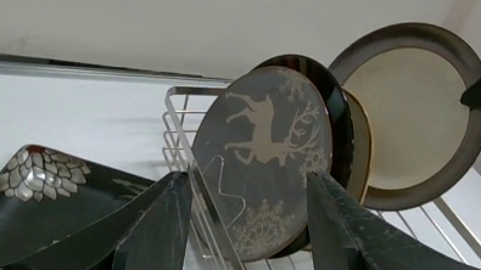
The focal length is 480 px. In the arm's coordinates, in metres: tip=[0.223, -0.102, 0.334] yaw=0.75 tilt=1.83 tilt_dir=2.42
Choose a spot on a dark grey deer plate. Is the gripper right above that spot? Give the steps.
Dark grey deer plate: at (46, 193)
Spot straight below the gripper: below the picture
Error right in the picture ≈ -0.129 m
Error up in the picture ≈ 0.262 m
Picture right, in the arm's axes = (cos(yaw), sin(yaw)) = (cos(0.75), sin(0.75)) = (0.732, 0.682)
Picture up, in the arm's axes = (-sin(yaw), cos(yaw)) = (-0.682, 0.732)
Move = error right × picture right + error up × picture up = -0.129 × (0.732, 0.682) + 0.262 × (-0.682, 0.732) = (-0.273, 0.104) m
New position = tip + move = (0.223, -0.102) + (-0.273, 0.104) = (-0.050, 0.002) m
Distance to move = √((-0.273)² + 0.104²) = 0.292 m
Lined up (within 0.02 m)? 0.292 ≥ 0.02, so no
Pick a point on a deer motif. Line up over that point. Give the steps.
Deer motif: at (263, 150)
Spot straight below the gripper: below the picture
Error right in the picture ≈ 0.077 m
Error up in the picture ≈ 0.291 m
Picture right, in the arm's axes = (cos(yaw), sin(yaw)) = (cos(0.75), sin(0.75)) = (0.732, 0.682)
Picture up, in the arm's axes = (-sin(yaw), cos(yaw)) = (-0.682, 0.732)
Move = error right × picture right + error up × picture up = 0.077 × (0.732, 0.682) + 0.291 × (-0.682, 0.732) = (-0.142, 0.266) m
New position = tip + move = (0.223, -0.102) + (-0.142, 0.266) = (0.081, 0.164) m
Distance to move = √((-0.142)² + 0.266²) = 0.302 m
Lined up already (within 0.02 m)? 0.302 ≥ 0.02, so no
